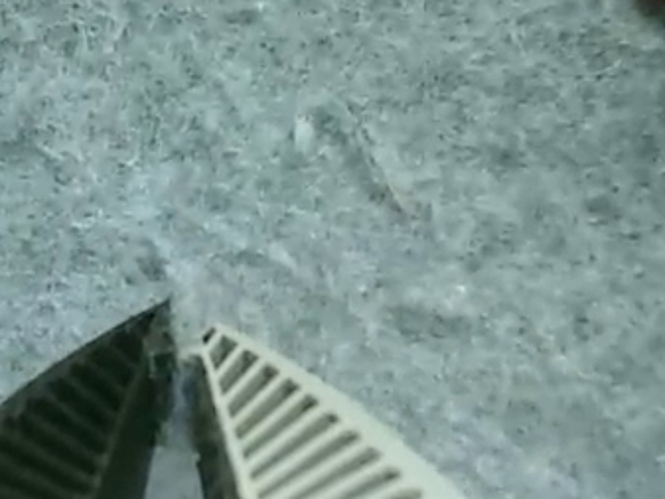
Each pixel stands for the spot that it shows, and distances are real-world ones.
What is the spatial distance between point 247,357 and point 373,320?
0.030m

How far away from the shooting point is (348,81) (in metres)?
0.146

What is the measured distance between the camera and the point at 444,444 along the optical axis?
143 mm

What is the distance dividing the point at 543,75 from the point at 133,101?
2.64 inches

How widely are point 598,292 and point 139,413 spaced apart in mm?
72

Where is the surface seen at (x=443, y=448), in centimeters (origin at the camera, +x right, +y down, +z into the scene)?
(1.7, 3.0, 14.3)

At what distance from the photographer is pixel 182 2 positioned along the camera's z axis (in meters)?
0.148

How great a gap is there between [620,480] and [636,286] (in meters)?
0.029

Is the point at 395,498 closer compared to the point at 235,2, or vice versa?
the point at 395,498

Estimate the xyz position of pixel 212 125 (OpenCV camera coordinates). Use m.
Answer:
(-0.020, -0.021, 0.147)

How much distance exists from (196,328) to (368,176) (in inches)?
1.47

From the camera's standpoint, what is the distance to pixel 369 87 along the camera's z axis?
146 millimetres

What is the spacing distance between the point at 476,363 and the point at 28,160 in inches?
3.21

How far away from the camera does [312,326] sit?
0.476ft

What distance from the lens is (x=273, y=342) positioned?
145mm

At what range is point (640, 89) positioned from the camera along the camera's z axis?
0.143 metres

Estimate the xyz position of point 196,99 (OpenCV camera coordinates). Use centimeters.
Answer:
(-2.3, -2.5, 14.7)

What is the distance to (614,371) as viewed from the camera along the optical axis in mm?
142

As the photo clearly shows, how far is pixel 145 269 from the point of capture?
0.147 m

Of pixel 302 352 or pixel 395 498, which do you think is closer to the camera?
pixel 395 498

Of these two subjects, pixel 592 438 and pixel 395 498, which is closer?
pixel 395 498
